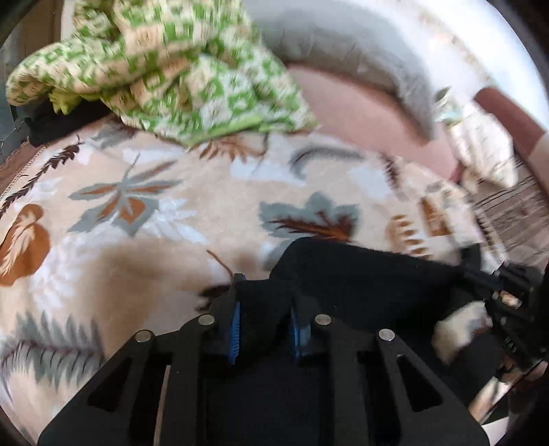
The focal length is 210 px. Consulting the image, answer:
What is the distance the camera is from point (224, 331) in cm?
7.8

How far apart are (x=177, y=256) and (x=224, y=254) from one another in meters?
0.04

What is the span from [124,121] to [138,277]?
0.30m

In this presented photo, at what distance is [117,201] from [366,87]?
1.754 ft

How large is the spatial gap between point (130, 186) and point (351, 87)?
481mm

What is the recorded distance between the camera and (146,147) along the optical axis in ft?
0.87

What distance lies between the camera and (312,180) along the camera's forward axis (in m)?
0.30

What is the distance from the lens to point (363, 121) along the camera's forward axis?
426 mm

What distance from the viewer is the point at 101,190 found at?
20.4 centimetres

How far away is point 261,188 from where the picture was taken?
26.6cm

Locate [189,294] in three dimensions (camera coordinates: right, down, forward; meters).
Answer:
(-0.061, 0.058, 0.159)

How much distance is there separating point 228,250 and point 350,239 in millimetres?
150

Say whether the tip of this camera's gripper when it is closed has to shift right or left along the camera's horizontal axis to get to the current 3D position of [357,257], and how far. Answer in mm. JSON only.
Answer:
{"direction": "right", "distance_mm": 77}

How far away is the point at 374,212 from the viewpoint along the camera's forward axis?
0.29 meters

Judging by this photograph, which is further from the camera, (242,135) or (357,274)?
(242,135)

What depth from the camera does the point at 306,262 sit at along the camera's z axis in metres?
0.15

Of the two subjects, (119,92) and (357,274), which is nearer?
(357,274)

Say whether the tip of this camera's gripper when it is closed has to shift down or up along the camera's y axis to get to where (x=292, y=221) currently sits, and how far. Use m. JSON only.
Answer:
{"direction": "up", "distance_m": 0.037}

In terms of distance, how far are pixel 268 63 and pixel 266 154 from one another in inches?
7.11

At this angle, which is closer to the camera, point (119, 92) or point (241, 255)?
point (241, 255)

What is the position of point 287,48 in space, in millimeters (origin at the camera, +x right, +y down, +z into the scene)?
(47, -353, 315)

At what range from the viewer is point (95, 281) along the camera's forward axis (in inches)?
4.88

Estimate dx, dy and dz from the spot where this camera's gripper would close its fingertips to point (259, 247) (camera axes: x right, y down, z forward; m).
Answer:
(-0.004, -0.011, 0.081)

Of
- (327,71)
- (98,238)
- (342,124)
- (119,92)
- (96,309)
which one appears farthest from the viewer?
(342,124)

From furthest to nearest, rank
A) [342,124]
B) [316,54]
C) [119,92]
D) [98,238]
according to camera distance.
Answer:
[342,124] > [316,54] > [119,92] > [98,238]

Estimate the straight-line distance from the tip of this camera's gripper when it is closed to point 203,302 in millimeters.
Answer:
65

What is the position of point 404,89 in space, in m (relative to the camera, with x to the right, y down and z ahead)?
(0.324, -0.312, 0.331)
